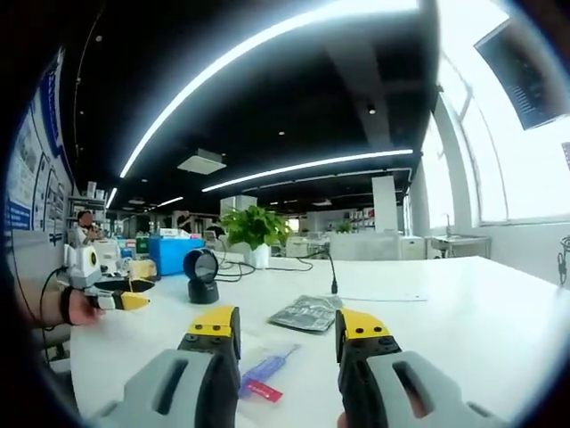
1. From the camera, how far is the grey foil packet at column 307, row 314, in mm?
343 mm
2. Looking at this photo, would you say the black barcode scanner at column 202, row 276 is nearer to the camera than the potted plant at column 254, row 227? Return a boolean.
true
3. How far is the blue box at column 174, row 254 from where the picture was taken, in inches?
24.5 in
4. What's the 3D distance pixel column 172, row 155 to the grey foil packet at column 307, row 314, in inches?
175.9 in
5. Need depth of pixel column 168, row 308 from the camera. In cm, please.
32.5 cm
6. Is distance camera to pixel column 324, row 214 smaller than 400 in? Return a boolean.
true
